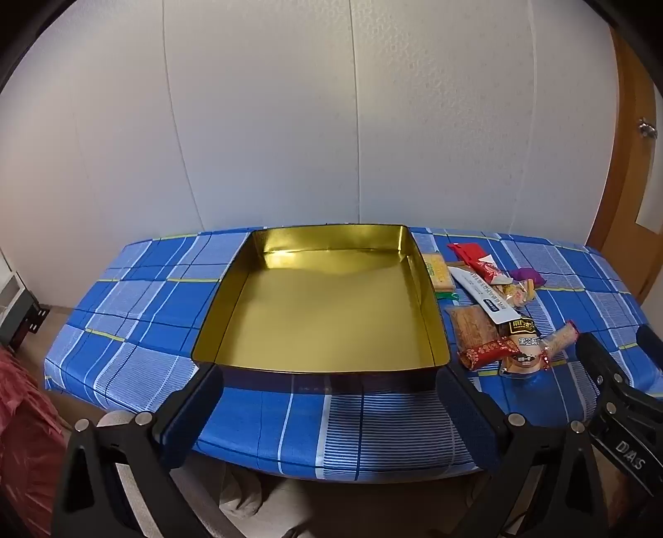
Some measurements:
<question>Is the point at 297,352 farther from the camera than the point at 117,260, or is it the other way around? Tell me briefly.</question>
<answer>The point at 117,260, it's more distant.</answer>
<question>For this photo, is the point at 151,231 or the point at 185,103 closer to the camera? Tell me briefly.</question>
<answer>The point at 185,103 is in front.</answer>
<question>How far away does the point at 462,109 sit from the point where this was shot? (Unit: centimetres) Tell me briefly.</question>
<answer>The camera is 36.0 centimetres from the point at 462,109.</answer>
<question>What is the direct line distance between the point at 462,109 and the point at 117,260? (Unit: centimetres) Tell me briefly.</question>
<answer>91.9 centimetres</answer>
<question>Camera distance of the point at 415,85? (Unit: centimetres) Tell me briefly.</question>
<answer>Roughly 34.4 centimetres.</answer>
